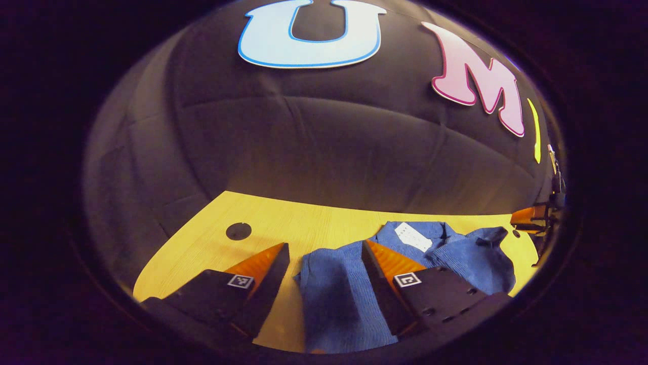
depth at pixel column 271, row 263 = 4.0 inches
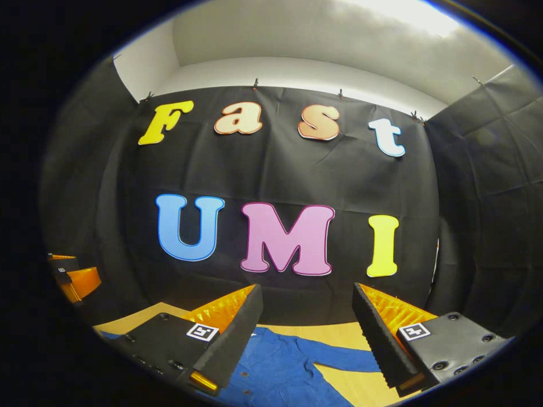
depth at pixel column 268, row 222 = 26.8 inches
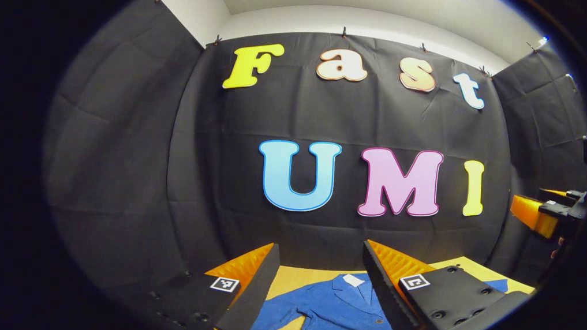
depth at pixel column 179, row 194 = 27.8 inches
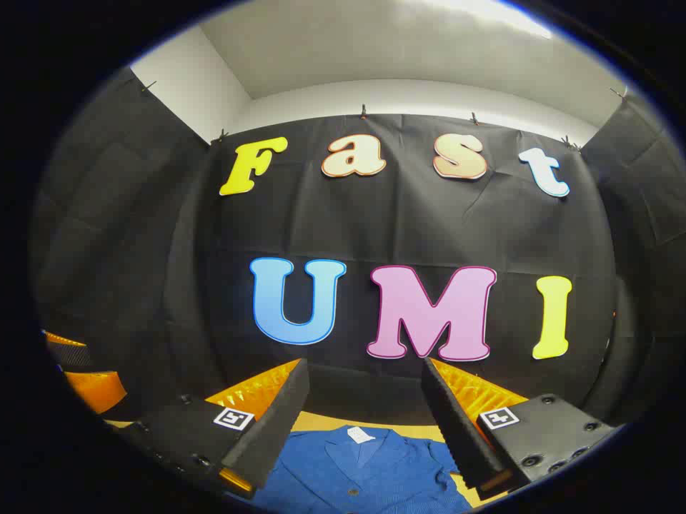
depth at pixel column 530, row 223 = 21.3 inches
